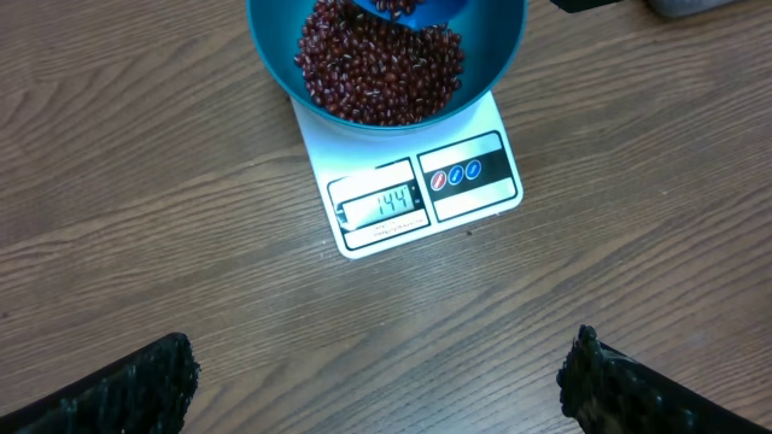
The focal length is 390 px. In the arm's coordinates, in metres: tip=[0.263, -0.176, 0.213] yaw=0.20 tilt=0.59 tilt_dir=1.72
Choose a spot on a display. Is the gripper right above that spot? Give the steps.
Display: pixel (381, 205)
Where the gripper would land: (377, 297)
Gap right in the picture ≈ 0.002 m
Gap up in the picture ≈ 0.071 m
Picture right, in the arm's axes = (cos(yaw), sin(yaw)) = (cos(0.20), sin(0.20)) = (0.980, 0.199)
Picture up, in the arm's axes = (-sin(yaw), cos(yaw)) = (-0.199, 0.980)
Move = gap right × picture right + gap up × picture up = 0.002 × (0.980, 0.199) + 0.071 × (-0.199, 0.980) = (-0.012, 0.070) m
Goal = tip + move = (0.263, -0.176) + (-0.012, 0.070) = (0.251, -0.106) m
Distance to move = √((-0.012)² + 0.070²) = 0.071 m
Lined up (within 0.02 m)? 0.071 ≥ 0.02, so no
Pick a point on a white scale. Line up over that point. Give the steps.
White scale: pixel (411, 182)
Where the gripper would land: (377, 297)
Gap right in the picture ≈ 0.025 m
Gap up in the picture ≈ 0.089 m
Picture right, in the arm's axes = (cos(yaw), sin(yaw)) = (cos(0.20), sin(0.20)) = (0.980, 0.199)
Picture up, in the arm's axes = (-sin(yaw), cos(yaw)) = (-0.199, 0.980)
Move = gap right × picture right + gap up × picture up = 0.025 × (0.980, 0.199) + 0.089 × (-0.199, 0.980) = (0.007, 0.092) m
Goal = tip + move = (0.263, -0.176) + (0.007, 0.092) = (0.270, -0.084) m
Distance to move = √(0.007² + 0.092²) = 0.092 m
Lined up before the move (within 0.02 m)? 0.092 ≥ 0.02, so no
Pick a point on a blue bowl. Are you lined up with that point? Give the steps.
Blue bowl: pixel (489, 23)
Where the gripper would land: (377, 297)
Gap right in the picture ≈ 0.076 m
Gap up in the picture ≈ 0.193 m
Picture right, in the arm's axes = (cos(yaw), sin(yaw)) = (cos(0.20), sin(0.20)) = (0.980, 0.199)
Picture up, in the arm's axes = (-sin(yaw), cos(yaw)) = (-0.199, 0.980)
Move = gap right × picture right + gap up × picture up = 0.076 × (0.980, 0.199) + 0.193 × (-0.199, 0.980) = (0.036, 0.204) m
Goal = tip + move = (0.263, -0.176) + (0.036, 0.204) = (0.299, 0.028) m
Distance to move = √(0.036² + 0.204²) = 0.207 m
Lined up (within 0.02 m)? 0.207 ≥ 0.02, so no
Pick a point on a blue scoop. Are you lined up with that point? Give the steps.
Blue scoop: pixel (427, 17)
Where the gripper would land: (377, 297)
Gap right in the picture ≈ 0.032 m
Gap up in the picture ≈ 0.195 m
Picture right, in the arm's axes = (cos(yaw), sin(yaw)) = (cos(0.20), sin(0.20)) = (0.980, 0.199)
Picture up, in the arm's axes = (-sin(yaw), cos(yaw)) = (-0.199, 0.980)
Move = gap right × picture right + gap up × picture up = 0.032 × (0.980, 0.199) + 0.195 × (-0.199, 0.980) = (-0.007, 0.197) m
Goal = tip + move = (0.263, -0.176) + (-0.007, 0.197) = (0.256, 0.021) m
Distance to move = √((-0.007)² + 0.197²) = 0.197 m
Lined up (within 0.02 m)? 0.197 ≥ 0.02, so no
